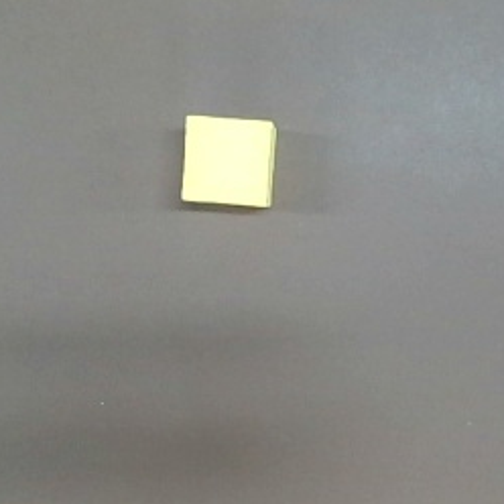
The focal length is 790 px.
Ignore everything else; how wide is the loose yellow block, in inches? Just the number. Answer: 2.6
